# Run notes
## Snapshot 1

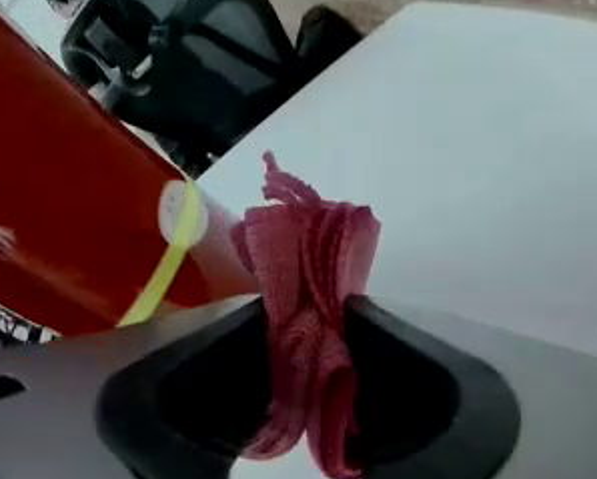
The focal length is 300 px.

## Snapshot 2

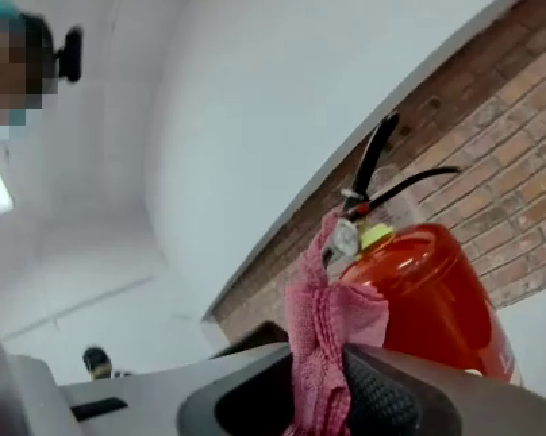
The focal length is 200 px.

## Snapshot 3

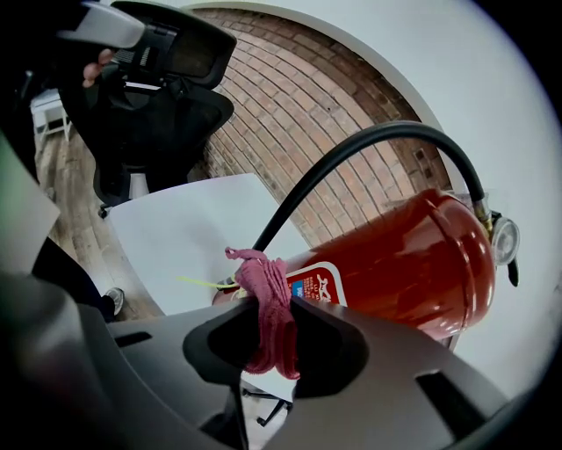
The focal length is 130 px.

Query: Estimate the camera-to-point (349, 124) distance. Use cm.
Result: 38.3 cm.
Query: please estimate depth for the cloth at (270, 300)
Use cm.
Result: 9.8 cm.
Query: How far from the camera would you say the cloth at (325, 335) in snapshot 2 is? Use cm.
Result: 8.9 cm.
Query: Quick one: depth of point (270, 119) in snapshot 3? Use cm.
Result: 49.6 cm.
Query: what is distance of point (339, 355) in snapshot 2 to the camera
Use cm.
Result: 8.4 cm.
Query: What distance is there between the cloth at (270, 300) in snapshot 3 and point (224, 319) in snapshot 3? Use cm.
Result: 4.2 cm.
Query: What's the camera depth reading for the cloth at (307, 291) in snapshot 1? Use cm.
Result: 10.5 cm.
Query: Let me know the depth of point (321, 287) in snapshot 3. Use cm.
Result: 9.7 cm.
